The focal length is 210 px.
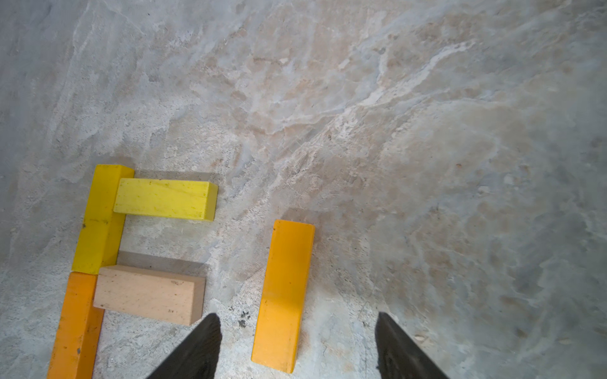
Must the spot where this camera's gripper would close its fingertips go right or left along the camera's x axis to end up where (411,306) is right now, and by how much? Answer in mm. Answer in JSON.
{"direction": "right", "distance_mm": 78}

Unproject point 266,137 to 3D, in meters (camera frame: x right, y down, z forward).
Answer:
(-0.024, -0.051, 0.186)

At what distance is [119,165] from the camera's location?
0.646 feet

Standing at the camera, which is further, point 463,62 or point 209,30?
point 209,30

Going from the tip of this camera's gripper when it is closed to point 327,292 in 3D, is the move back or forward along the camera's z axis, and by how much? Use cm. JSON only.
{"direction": "forward", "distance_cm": 6.0}

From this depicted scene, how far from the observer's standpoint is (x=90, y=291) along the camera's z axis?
182mm

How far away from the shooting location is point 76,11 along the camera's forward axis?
27.5 cm

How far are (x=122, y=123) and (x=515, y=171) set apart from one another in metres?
0.345

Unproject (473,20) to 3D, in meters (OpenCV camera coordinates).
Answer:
(0.140, -0.131, 0.167)

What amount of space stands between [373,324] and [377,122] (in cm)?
13.9

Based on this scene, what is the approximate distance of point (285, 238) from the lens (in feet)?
0.501

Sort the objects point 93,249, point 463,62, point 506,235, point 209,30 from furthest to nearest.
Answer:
point 209,30 → point 93,249 → point 463,62 → point 506,235

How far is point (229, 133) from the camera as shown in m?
0.195

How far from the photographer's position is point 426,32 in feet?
0.567

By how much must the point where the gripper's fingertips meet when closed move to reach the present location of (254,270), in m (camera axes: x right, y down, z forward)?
(-0.032, 0.001, 0.074)

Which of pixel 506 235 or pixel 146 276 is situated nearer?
pixel 506 235

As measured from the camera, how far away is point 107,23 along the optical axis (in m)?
0.257

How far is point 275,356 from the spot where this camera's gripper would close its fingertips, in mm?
68

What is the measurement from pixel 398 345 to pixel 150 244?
204mm

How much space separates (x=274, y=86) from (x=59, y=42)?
0.305 meters

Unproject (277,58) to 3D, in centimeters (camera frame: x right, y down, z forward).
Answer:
(-1.6, -12.3, 19.8)

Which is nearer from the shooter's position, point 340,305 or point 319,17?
point 340,305

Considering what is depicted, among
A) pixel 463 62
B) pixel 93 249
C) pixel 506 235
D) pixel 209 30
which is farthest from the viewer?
pixel 209 30

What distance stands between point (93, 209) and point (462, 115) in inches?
12.42

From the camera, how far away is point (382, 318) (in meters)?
0.088

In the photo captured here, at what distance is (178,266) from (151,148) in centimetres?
11.3

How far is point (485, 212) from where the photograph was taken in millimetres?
143
